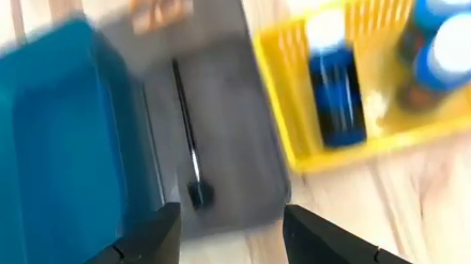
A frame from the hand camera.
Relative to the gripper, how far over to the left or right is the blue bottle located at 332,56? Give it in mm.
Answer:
The sideways correction needed to align the end effector with the blue bottle located at 332,56 is 84 millimetres right.
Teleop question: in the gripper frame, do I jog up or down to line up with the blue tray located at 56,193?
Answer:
In the gripper's own frame, the vertical direction toward the blue tray located at 56,193 is down.
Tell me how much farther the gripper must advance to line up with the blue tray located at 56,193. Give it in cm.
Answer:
Projected onto the approach axis, the distance from the fingertips to the blue tray located at 56,193 comes to 25.9 centimetres.
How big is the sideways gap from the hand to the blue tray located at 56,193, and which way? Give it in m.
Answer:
Taken left-right from the claw, the blue tray located at 56,193 is located 0.175 metres left.
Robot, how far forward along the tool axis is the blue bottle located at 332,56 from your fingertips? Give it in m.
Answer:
The forward distance from the fingertips along the approach axis to the blue bottle located at 332,56 is 0.162 metres.
